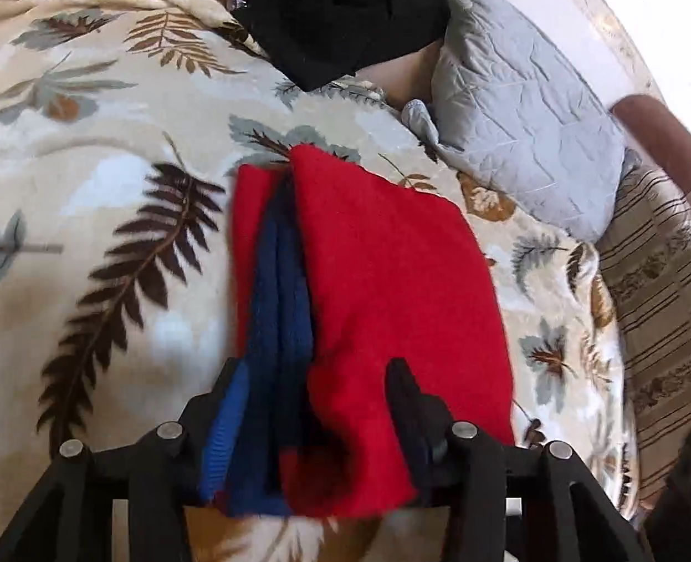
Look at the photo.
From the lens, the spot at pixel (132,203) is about 17.0 centimeters away.
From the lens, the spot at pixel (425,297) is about 21.1 centimeters away.
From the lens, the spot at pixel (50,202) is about 14.3 centimeters away.
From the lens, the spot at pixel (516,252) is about 46.9 centimeters away.
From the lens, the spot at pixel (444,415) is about 8.5 centimeters away.
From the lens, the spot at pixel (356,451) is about 12.4 centimeters away.
